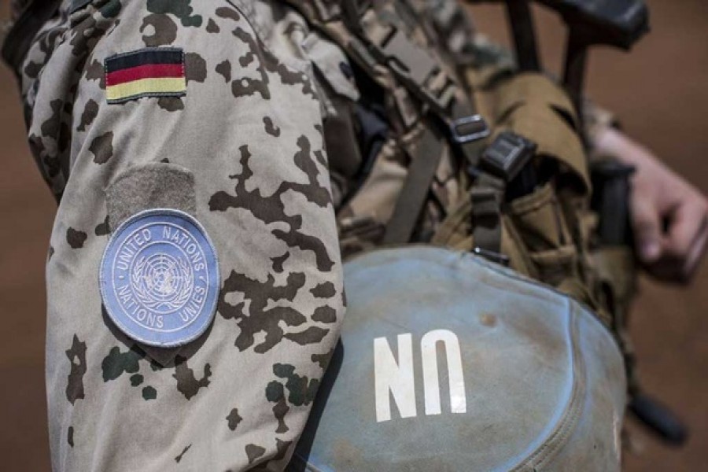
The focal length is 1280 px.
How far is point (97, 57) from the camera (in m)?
0.794
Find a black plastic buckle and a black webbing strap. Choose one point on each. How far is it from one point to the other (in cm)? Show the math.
Black plastic buckle: pixel (507, 155), depth ≈ 94.2 cm
Black webbing strap: pixel (414, 188), depth ≈ 95.2 cm
Gap in the image plane ≈ 7.2 cm
Depth gap = 95.2 − 94.2 = 1.0 cm
Straight-line distance = √(gap in the image plane² + depth gap²) = √(7.2² + 1.0²) = 7.3 cm
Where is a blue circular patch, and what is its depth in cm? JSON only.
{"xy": [160, 278], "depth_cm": 77.0}
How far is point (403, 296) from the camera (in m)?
0.868
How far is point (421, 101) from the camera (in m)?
0.967
